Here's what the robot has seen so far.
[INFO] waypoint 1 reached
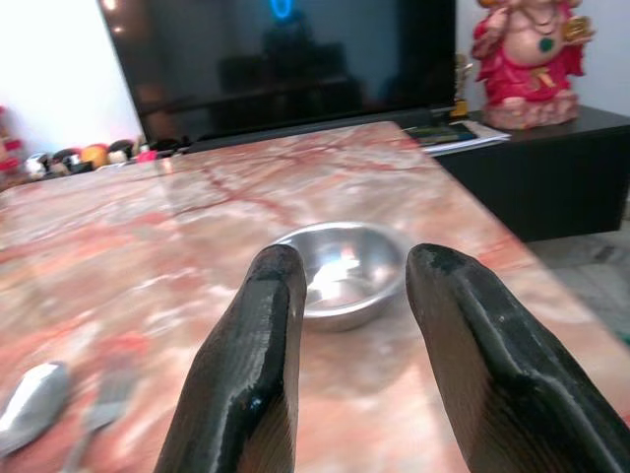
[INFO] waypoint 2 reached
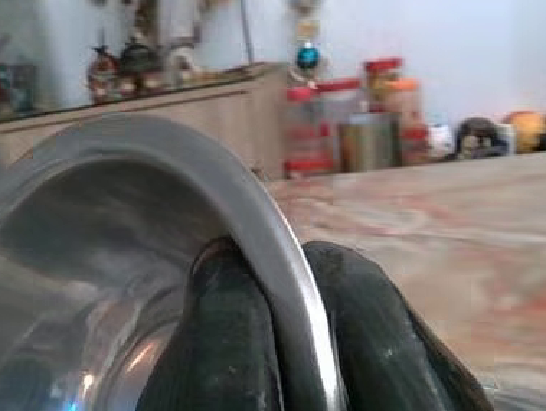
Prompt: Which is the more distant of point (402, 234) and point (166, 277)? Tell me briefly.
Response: point (402, 234)

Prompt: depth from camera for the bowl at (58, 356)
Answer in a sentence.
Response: It's 0.143m away.

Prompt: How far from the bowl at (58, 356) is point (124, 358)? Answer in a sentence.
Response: I'd say 0.017m.

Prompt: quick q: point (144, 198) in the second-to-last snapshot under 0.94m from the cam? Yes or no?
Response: yes

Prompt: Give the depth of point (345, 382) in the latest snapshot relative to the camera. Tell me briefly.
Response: Somewhere near 0.066m.

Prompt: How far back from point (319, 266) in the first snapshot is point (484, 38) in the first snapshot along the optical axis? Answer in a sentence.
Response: That's about 0.806m.

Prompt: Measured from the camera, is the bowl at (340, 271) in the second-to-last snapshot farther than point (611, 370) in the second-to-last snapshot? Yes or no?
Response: yes

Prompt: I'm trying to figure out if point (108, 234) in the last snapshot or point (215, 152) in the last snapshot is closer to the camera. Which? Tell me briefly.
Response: Going with point (215, 152) in the last snapshot.

